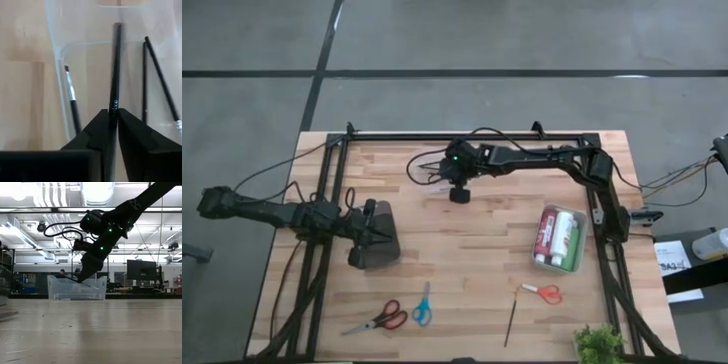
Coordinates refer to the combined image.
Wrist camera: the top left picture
What depth would a depth sensor at the camera report for the point at <68, 34> in meters? Just the number. 0.193
Report the depth value at the point at <91, 65>. Report lengths in meters. Just the number. 0.188
If you measured straight from the point at <118, 113> to the point at <68, 34> with a ruler, what would you get in meters? Just the number. 0.128
Distance from camera to the point at <161, 42> minus distance to the point at <118, 113>: what is it in meters? Just the number. 0.108
depth of the point at <41, 56>
Report lengths in meters. Just the number. 0.184
Give me the range from the camera to the point at <76, 38>. Report lengths in meters. Just the number. 0.194
Distance of the point at <49, 101> from the lens in meters? Just the number. 0.178
